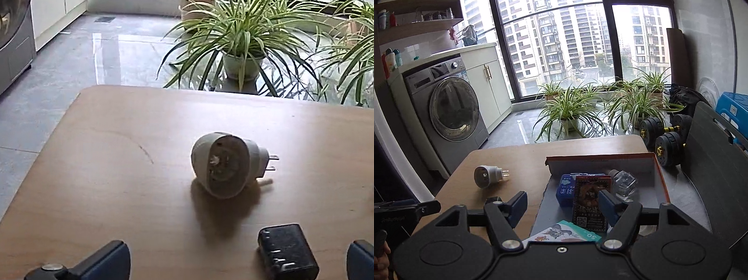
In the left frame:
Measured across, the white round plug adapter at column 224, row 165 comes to 0.058 metres.
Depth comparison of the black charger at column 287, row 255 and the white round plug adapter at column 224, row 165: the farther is the white round plug adapter.
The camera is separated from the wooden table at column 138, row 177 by 0.354 metres.
